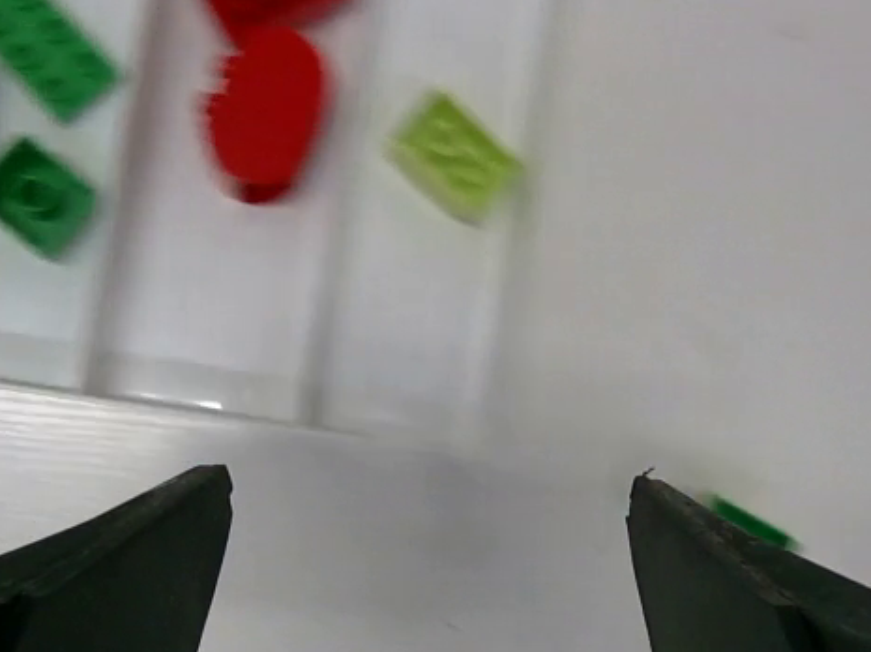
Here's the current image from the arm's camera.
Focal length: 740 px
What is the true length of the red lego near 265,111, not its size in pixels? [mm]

64 mm

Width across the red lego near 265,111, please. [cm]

3.9 cm

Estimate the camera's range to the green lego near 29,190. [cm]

26.5 cm

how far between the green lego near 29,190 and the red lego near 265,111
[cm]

9.0 cm

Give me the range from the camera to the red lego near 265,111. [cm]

27.5 cm

